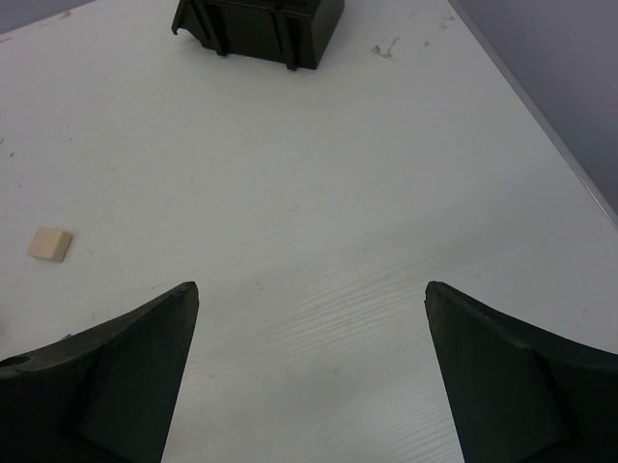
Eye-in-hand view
- fingertips to the small pale tan block @ (50,243) under 20 centimeters?
= No.
